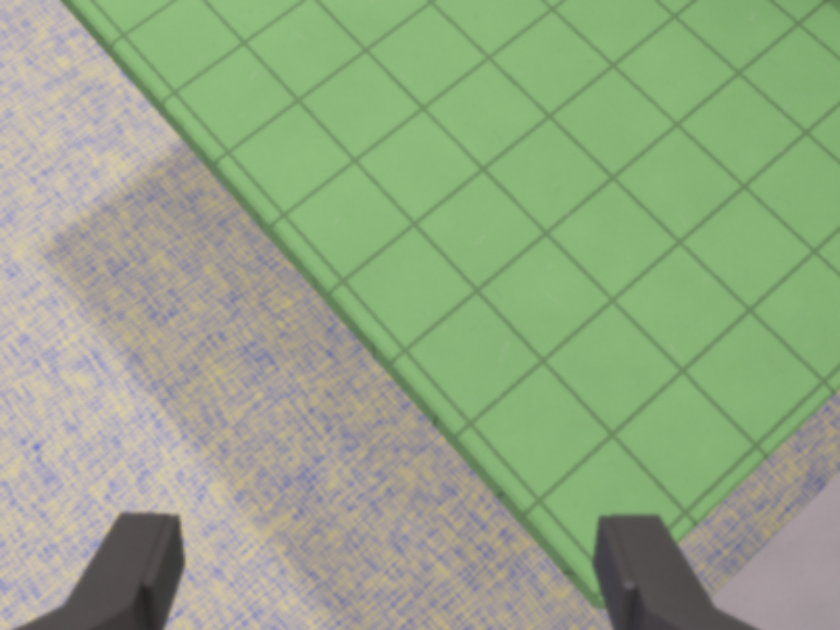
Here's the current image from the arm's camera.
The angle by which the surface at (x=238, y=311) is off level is 0 degrees.
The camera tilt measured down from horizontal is 72 degrees.
